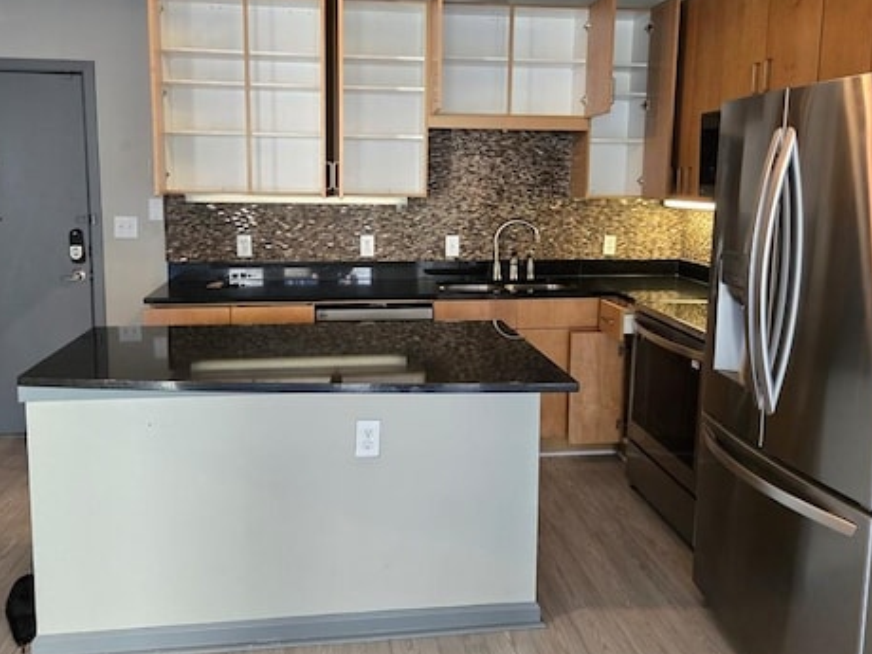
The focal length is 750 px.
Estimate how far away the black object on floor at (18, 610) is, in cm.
244.5
